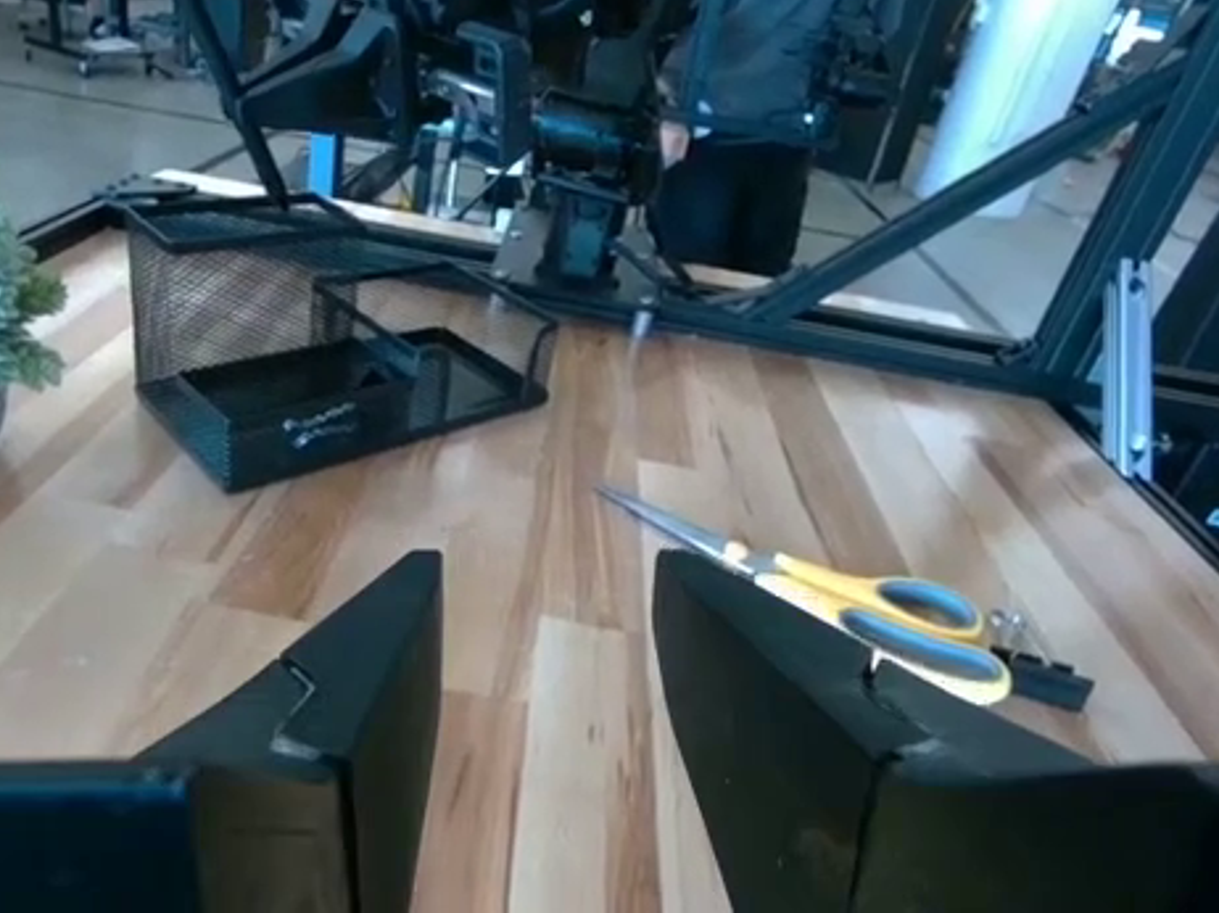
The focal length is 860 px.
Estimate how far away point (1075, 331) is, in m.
0.600
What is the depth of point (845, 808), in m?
0.063
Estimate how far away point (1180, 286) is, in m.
2.692
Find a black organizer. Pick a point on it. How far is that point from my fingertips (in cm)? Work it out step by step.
Where the fingertips would meet: pixel (565, 595), depth ~ 11.0 cm
Black organizer: pixel (331, 346), depth ~ 45.9 cm
Forward = object depth - fingertip depth = 45.9 - 11.0 = 34.9 cm
Right of the fingertips ~ -9.3 cm
Down from the fingertips ~ -7.2 cm
Total distance = sqrt(forward**2 + right**2 + down**2) = sqrt(34.9**2 + (-9.3)**2 + (-7.2)**2) = 36.8 cm
